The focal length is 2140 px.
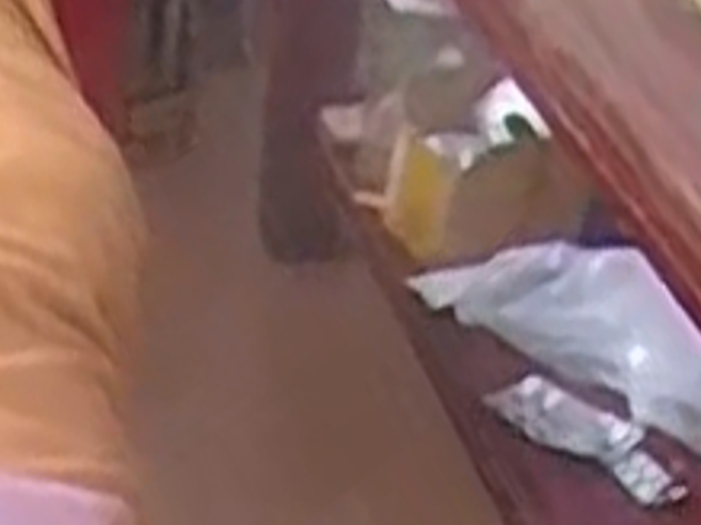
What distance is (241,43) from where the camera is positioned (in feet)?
6.910

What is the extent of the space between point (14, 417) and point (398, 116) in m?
0.835

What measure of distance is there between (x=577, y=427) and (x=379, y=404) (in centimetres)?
47.8

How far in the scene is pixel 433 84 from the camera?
1701 millimetres

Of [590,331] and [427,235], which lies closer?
[590,331]

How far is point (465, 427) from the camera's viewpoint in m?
1.491

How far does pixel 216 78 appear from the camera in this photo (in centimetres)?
209.9

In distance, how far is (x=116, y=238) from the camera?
3.682 ft

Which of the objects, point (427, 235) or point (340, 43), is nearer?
point (427, 235)

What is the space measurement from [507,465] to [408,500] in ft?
0.256

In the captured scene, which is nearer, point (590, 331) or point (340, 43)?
point (590, 331)

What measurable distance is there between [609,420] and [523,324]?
97mm

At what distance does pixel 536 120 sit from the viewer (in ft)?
5.203

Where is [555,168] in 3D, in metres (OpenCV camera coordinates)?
(0.154, -0.071, 1.606)

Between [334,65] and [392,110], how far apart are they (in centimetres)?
21.8

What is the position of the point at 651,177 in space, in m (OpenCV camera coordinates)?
(0.147, -0.041, 1.038)

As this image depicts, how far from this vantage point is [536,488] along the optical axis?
1.455 metres

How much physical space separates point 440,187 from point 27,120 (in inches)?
21.87

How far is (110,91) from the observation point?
6.712 ft

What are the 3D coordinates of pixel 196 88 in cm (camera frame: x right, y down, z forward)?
(-15.0, -17.1, 211.9)

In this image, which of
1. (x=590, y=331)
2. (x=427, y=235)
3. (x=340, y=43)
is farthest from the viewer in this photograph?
(x=340, y=43)

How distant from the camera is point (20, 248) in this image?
102.6 centimetres

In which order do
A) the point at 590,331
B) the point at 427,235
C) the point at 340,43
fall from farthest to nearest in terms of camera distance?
the point at 340,43 > the point at 427,235 > the point at 590,331
